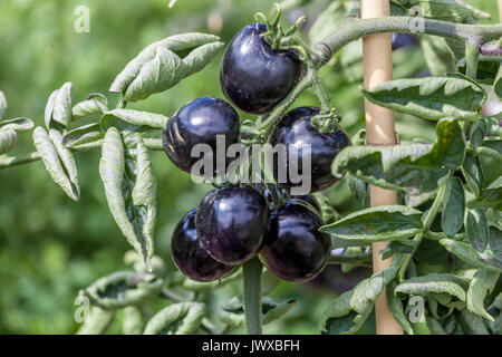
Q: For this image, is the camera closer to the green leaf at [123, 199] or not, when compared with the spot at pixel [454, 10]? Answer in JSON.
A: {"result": true}
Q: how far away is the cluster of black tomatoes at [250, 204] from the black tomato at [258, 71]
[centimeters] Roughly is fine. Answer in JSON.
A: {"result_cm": 7}
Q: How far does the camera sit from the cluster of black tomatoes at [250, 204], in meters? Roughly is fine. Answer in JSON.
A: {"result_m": 0.52}
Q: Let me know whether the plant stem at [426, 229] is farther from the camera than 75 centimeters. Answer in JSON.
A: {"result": false}
